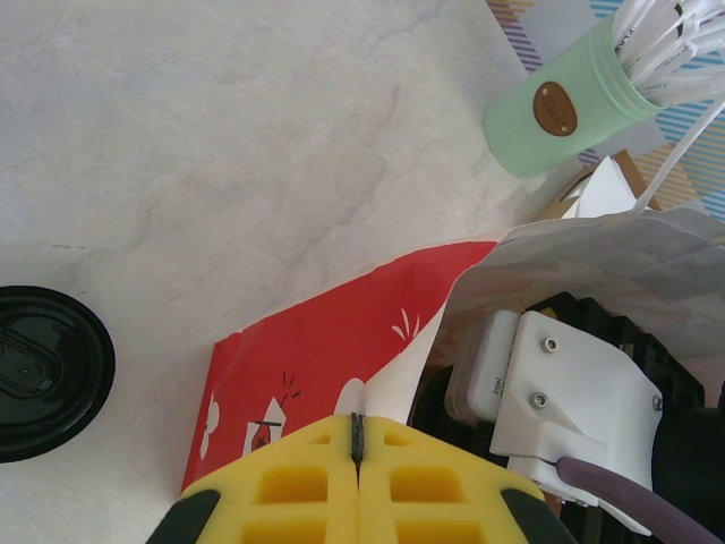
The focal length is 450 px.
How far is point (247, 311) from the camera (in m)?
0.333
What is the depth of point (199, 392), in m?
0.303
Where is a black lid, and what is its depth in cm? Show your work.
Pixel: (57, 348)
Edge pixels: (57, 292), (57, 445)
Size in the image = 445 − 292 = 153 px
True size ≈ 8.3 cm
Depth = focal length × true size / size in the image = 450 × 8.3 / 153 = 24.4 cm
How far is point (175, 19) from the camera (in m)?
0.361
